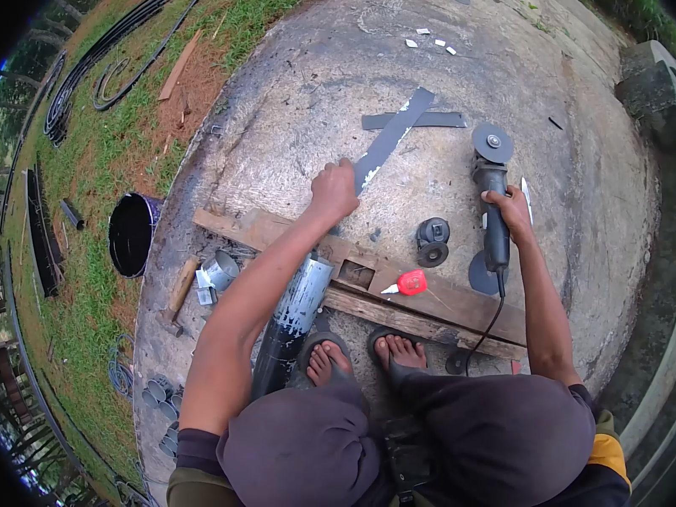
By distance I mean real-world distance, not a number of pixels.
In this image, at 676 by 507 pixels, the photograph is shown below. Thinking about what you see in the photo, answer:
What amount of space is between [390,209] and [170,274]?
51.8 cm

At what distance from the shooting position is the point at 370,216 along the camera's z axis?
49.9cm

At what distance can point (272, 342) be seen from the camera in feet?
1.337

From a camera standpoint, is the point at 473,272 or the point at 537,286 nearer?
the point at 537,286

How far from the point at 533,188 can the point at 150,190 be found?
133.2 centimetres

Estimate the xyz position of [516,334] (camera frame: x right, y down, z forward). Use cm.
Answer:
(36.0, 16.6, 41.8)

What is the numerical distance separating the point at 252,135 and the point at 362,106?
242 mm

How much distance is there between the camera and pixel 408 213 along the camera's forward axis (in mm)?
493

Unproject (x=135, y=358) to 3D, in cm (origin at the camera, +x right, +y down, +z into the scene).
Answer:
(-59.0, 29.5, 53.1)

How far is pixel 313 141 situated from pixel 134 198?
0.855m

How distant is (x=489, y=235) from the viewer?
1.343ft

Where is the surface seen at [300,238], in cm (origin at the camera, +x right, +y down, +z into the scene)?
(-5.0, -2.0, 34.1)

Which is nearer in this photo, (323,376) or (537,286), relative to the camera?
(537,286)

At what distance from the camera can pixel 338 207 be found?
1.246 ft

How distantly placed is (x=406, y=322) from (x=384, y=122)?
1.305 ft

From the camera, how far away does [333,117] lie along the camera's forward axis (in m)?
0.489

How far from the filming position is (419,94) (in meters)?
0.463

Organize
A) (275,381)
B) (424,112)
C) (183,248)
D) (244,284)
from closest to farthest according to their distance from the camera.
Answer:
(244,284)
(275,381)
(424,112)
(183,248)

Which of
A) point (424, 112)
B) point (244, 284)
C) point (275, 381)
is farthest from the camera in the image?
point (424, 112)

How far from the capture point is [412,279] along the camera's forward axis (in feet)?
1.402

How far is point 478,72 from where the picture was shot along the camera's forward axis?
0.442m

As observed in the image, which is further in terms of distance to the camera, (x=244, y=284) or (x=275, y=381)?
(x=275, y=381)

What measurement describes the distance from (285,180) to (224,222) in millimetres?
148
